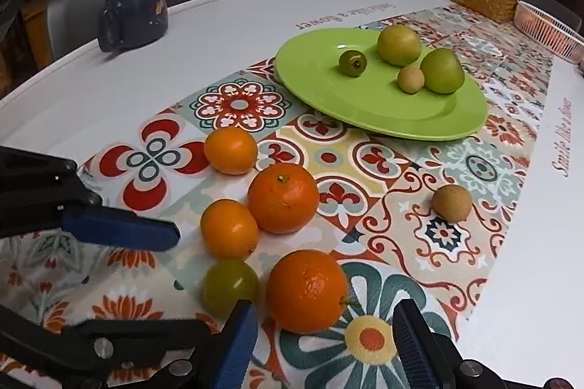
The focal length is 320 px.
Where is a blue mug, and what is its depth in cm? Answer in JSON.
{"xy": [133, 13], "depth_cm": 28.4}
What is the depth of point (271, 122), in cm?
25.5
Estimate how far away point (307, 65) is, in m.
0.299
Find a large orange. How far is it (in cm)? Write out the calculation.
Pixel: (308, 291)
Edges: (306, 249), (306, 334)
Size in the image = 334 - 249 = 85 px
Actual size ≈ 4.0 cm
Distance from the camera = focal length · actual size / size in the image = 320 · 4.0 / 85 = 15.1 cm
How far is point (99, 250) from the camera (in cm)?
16.8
